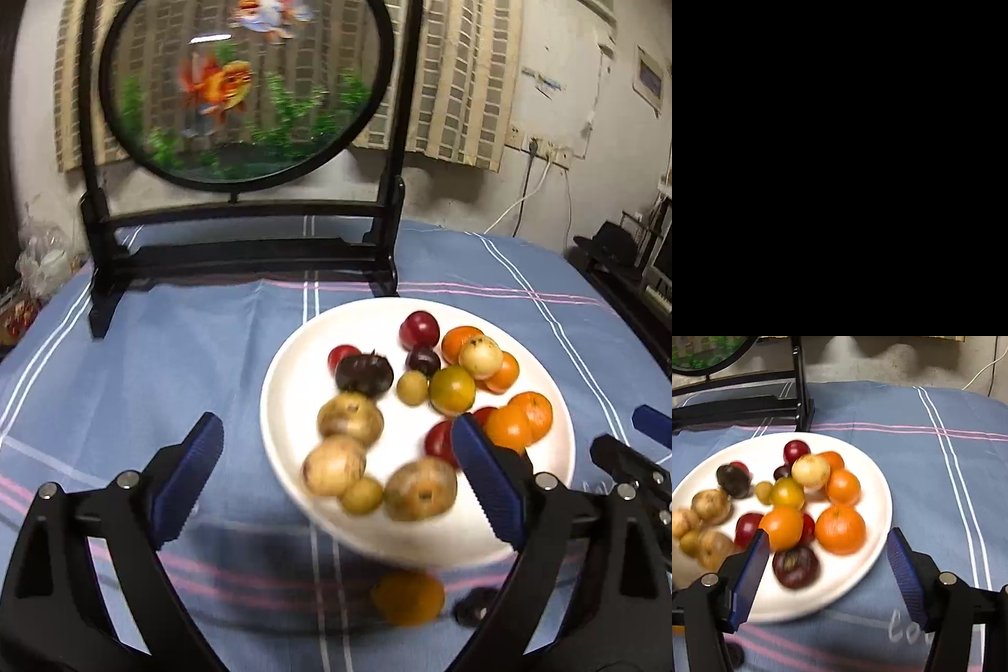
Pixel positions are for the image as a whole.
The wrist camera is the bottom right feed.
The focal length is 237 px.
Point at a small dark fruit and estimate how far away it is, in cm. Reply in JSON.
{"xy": [735, 654], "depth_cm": 14.1}
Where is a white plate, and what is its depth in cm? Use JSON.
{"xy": [873, 468], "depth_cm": 26.2}
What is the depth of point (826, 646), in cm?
14.9
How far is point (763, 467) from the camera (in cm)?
31.3
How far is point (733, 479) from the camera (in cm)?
25.2
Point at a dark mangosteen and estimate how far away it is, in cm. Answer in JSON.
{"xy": [734, 480], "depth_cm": 25.3}
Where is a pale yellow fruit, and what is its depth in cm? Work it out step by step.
Position in the image: (811, 472)
Edges: (798, 459), (826, 484)
Size in the image = sqrt((826 - 798)^2 + (484 - 459)^2) = 38 px
True size ≈ 3.7 cm
Depth = focal length * true size / size in the image = 237 * 3.7 / 38 = 23.1 cm
